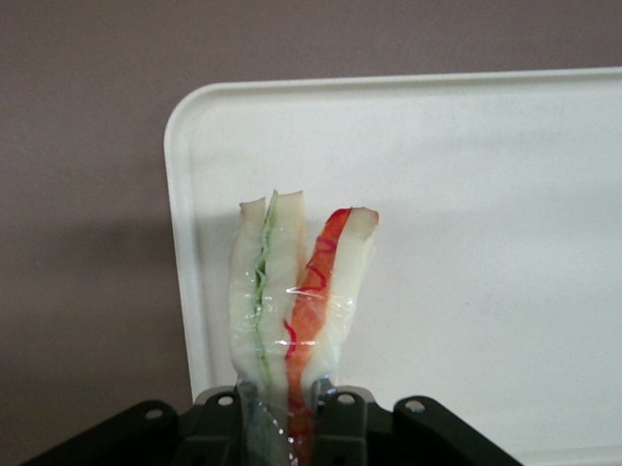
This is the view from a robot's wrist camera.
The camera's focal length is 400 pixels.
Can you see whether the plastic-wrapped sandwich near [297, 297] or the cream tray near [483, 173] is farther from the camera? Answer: cream tray
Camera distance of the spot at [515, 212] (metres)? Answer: 0.247
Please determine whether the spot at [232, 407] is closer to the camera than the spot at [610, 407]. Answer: Yep.
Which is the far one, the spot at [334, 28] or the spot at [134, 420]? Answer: spot at [334, 28]
